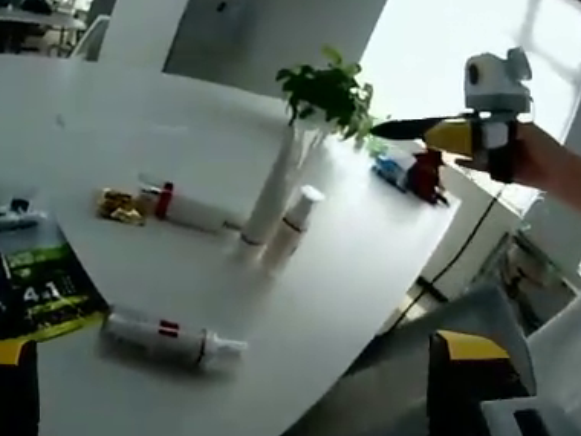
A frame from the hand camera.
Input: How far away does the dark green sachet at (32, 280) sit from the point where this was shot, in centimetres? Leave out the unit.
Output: 21.6
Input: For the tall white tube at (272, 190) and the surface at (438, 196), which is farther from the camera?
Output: surface at (438, 196)
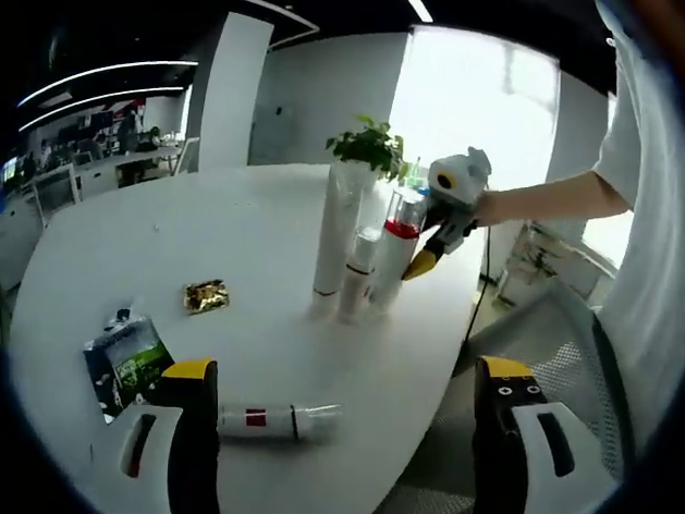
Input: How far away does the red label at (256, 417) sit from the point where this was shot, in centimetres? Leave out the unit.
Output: 13.6
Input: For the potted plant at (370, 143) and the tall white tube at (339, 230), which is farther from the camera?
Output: potted plant
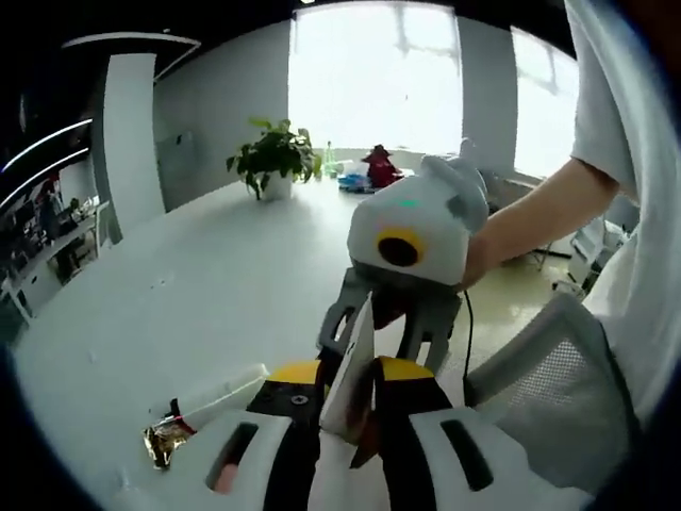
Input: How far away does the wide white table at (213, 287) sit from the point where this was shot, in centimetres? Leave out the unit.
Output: 39.0
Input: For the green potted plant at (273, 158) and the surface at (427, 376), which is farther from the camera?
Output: green potted plant at (273, 158)
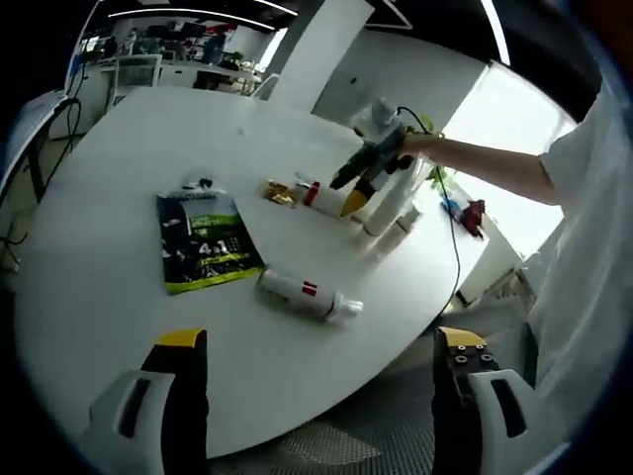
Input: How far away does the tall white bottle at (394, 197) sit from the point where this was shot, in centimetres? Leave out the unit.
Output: 30.0
